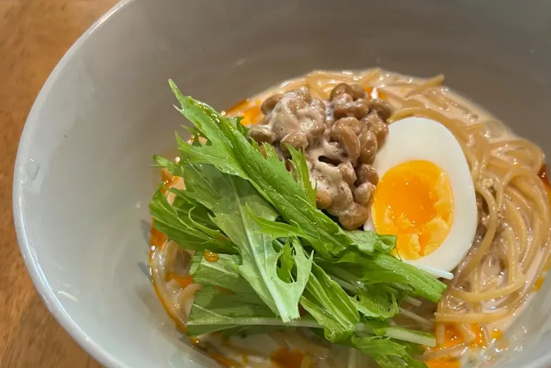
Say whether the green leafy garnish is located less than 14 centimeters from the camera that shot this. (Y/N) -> N
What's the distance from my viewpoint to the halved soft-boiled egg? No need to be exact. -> The halved soft-boiled egg lies at roughly 27 centimeters from the camera.
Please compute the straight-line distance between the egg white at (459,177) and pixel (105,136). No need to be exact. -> Measured in 3D, the distance from the egg white at (459,177) to pixel (105,136) is 11 centimeters.
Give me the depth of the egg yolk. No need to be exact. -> The distance from the camera to the egg yolk is 27 centimeters.
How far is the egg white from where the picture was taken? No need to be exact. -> The camera sees the egg white at a depth of 28 centimeters.
